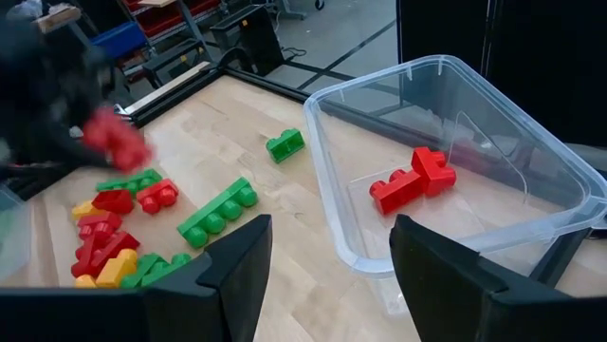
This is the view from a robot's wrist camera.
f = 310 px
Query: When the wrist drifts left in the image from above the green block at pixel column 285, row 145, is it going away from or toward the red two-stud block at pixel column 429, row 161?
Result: Away from
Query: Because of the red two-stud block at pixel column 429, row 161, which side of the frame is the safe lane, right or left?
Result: Left
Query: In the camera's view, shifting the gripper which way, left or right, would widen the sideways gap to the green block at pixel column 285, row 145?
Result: Right
